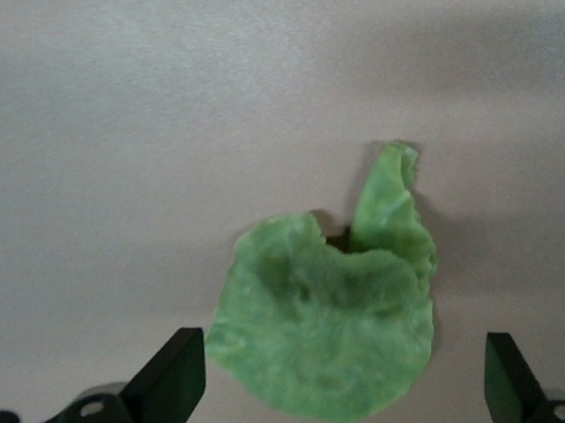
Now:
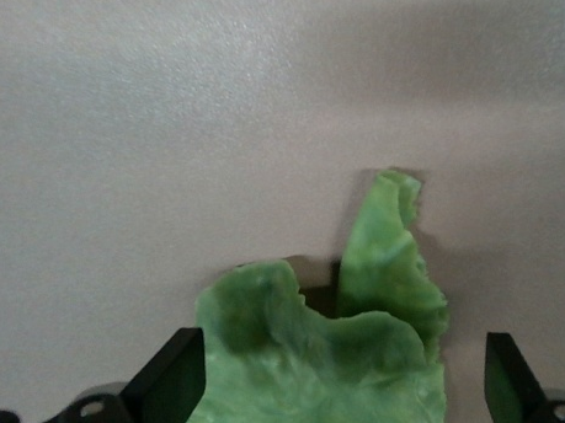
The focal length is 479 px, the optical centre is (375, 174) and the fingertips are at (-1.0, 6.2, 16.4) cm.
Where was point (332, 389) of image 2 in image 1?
[344, 315]
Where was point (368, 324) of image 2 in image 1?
[374, 261]
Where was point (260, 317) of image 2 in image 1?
[286, 258]
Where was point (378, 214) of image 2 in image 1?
[384, 176]
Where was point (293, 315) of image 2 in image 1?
[314, 255]
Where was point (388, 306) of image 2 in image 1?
[390, 249]
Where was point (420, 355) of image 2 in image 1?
[414, 290]
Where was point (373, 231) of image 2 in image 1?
[380, 189]
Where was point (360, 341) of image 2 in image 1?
[367, 275]
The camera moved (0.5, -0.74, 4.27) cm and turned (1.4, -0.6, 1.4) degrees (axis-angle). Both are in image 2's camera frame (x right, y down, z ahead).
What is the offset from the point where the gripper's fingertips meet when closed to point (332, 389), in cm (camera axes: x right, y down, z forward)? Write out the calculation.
In image 1: (344, 315)
Lens distortion: small
Corrected for the turn = (344, 315) rotated by (-1.4, 0.6, -1.4) degrees = (352, 328)
Disparity in y = 328 - 389 = -61 px
Pixels from centre = 328 - 174 = 154 px
Depth = (focal length * move down - pixels from centre * move ahead) / disparity = (479 * (-0.74) - 154 * 4.27) / (-61) = (-354.46 - 657.58) / (-61) = -1012.04 / (-61) = 16.6 cm
Right of the camera = (x - centre x) * depth / focal length = (332 - 375) * 16.6 / 479 = -1.5 cm
Down from the camera = (y - centre y) * depth / focal length = (389 - 174) * 16.6 / 479 = 7.5 cm
Offset = (right, down, depth) - fingertips = (-1.5, 7.5, 16.6) - (-1.0, 6.2, 16.4) = (-0.5, 1.3, 0.2) cm
Between the fingers? maybe
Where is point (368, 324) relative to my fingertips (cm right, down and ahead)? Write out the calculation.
In image 1: (374, 261)
Lens distortion: small
Corrected for the turn = (374, 261) rotated by (-1.4, 0.6, -1.4) degrees = (381, 273)
Disparity in y = 273 - 324 = -51 px
Pixels from centre = 273 - 174 = 99 px
Depth = (focal length * move down - pixels from centre * move ahead) / disparity = (479 * (-0.74) - 99 * 4.27) / (-51) = (-354.46 - 422.73) / (-51) = -777.19 / (-51) = 15.2 cm
Right of the camera = (x - centre x) * depth / focal length = (368 - 375) * 15.2 / 479 = -0.2 cm
Down from the camera = (y - centre y) * depth / focal length = (324 - 174) * 15.2 / 479 = 4.8 cm
Offset = (right, down, depth) - fingertips = (-0.2, 4.8, 15.2) - (-1.0, 6.2, 16.4) = (0.8, -1.4, -1.2) cm
Between the fingers? maybe
